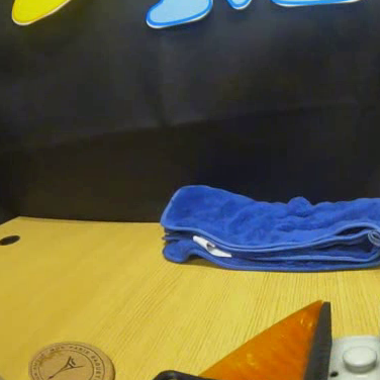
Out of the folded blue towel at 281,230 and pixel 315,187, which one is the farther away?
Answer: pixel 315,187
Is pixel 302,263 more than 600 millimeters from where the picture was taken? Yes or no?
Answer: No
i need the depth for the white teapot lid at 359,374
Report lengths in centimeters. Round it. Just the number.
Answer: 8
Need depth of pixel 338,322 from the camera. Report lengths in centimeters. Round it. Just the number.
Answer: 23
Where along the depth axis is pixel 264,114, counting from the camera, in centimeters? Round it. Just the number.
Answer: 46
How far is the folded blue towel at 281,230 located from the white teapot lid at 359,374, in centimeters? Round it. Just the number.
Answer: 32
